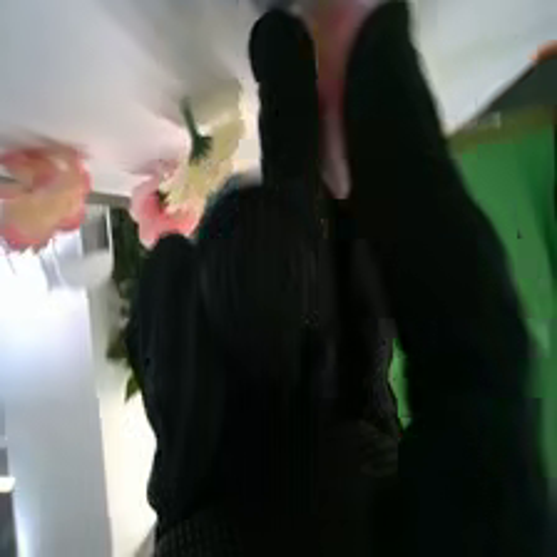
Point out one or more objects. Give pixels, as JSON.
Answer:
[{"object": "pink flower", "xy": [334, 93]}]

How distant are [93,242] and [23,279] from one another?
0.642 m

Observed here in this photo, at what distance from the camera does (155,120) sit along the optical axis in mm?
145

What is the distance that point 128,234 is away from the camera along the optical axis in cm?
251.2

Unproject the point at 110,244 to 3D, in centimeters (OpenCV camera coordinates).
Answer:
(-141.4, -14.8, 231.3)

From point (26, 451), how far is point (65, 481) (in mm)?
357

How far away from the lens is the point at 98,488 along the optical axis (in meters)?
2.506

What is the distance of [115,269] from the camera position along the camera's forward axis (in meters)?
2.566

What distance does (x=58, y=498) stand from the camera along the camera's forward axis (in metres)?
2.487

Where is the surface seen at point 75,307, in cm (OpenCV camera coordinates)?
(-174.7, 14.6, 236.8)

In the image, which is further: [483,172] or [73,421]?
[73,421]

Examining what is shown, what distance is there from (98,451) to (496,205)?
3.025 metres

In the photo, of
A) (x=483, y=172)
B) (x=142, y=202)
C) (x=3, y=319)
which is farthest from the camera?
(x=3, y=319)

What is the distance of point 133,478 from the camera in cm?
286.2

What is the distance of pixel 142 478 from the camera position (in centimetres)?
300.1

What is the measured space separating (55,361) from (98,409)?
16.23 inches

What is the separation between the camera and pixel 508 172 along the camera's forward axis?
3.586ft

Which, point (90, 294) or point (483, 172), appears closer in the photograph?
point (483, 172)
